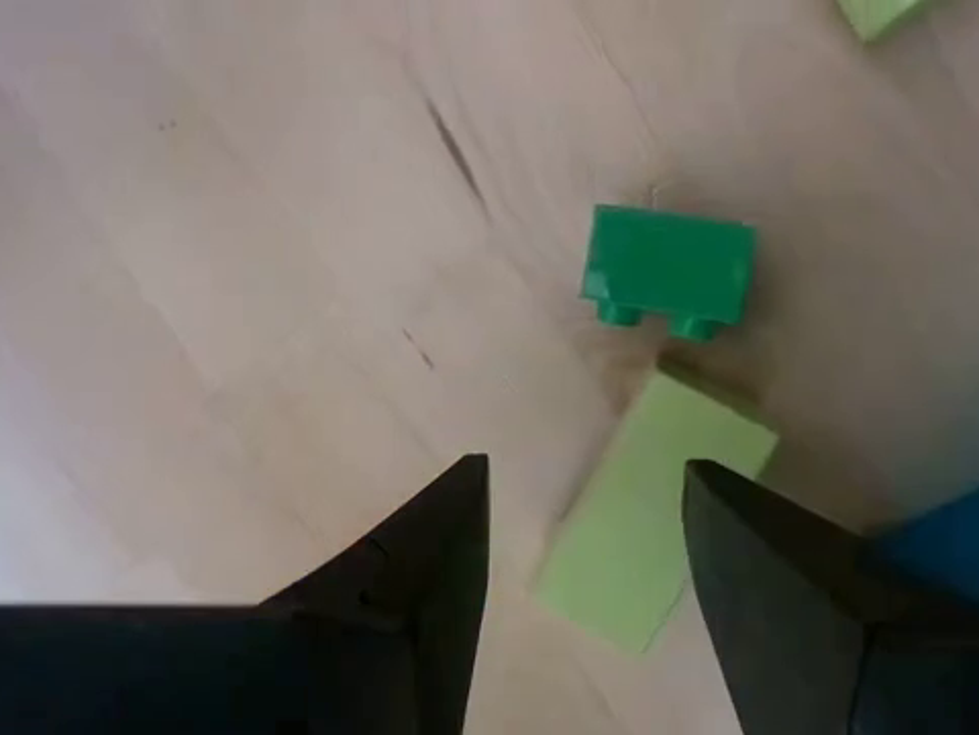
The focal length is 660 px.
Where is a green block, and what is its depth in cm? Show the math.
Location: (614, 572)
Opposite edges: (584, 625), (717, 403)
Apparent size = sqrt((717 - 584)**2 + (625 - 403)**2) = 259 px
Physical size ~ 6.2 cm
Distance from the camera = focal length * physical size / apparent size = 660 * 6.2 / 259 = 15.8 cm
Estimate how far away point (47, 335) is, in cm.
20.0
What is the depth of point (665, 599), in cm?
15.2
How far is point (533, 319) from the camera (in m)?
0.17
